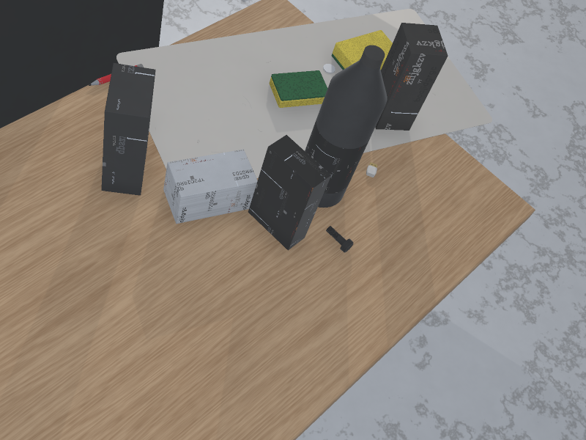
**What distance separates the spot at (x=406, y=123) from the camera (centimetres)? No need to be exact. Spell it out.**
one hundred forty-three centimetres

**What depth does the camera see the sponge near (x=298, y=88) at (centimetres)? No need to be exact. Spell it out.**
one hundred forty-two centimetres

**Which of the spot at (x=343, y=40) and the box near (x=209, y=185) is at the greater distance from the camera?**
the spot at (x=343, y=40)

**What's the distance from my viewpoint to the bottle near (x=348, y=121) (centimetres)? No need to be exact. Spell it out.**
one hundred thirteen centimetres

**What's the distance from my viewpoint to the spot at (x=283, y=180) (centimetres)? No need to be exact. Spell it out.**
one hundred fifteen centimetres

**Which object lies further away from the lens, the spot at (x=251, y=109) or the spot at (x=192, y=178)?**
the spot at (x=251, y=109)

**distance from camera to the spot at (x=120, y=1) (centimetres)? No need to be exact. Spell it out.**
one hundred eighty centimetres

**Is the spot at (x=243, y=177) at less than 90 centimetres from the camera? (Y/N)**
N

